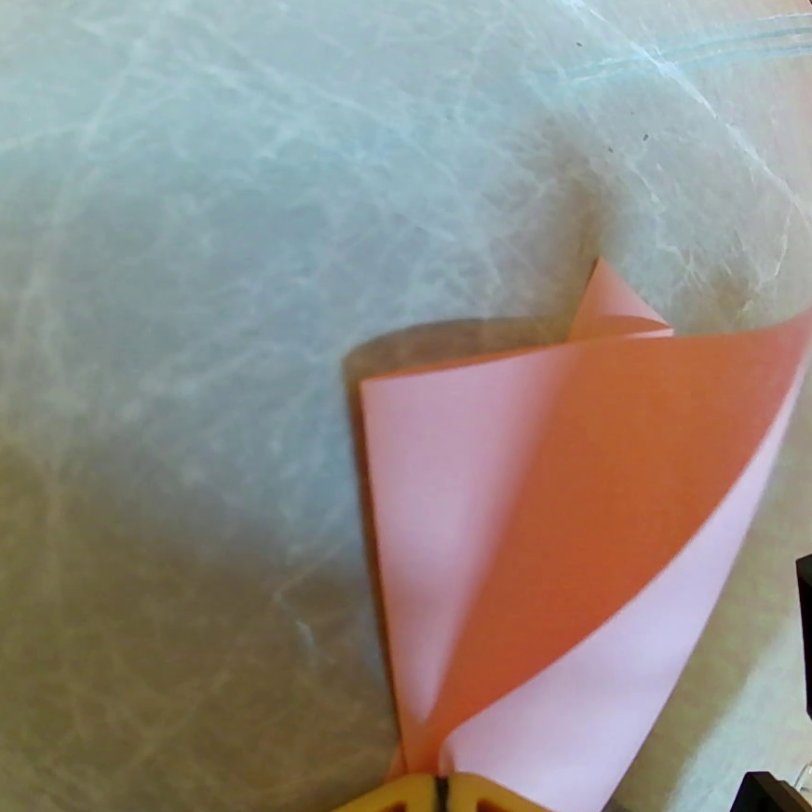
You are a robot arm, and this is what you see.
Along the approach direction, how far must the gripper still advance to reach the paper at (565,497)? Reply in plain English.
The forward distance from the fingertips along the gripper's axis to the paper at (565,497) is 24 millimetres.

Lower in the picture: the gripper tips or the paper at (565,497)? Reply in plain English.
In the picture, the gripper tips appear lower than the paper at (565,497).

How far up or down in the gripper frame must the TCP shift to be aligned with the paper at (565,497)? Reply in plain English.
The gripper's vertical error to the paper at (565,497), expressed in its own frame, is 35 millimetres up.

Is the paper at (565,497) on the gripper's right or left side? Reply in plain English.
Aligning the TCP with the paper at (565,497) requires a shift to the right.

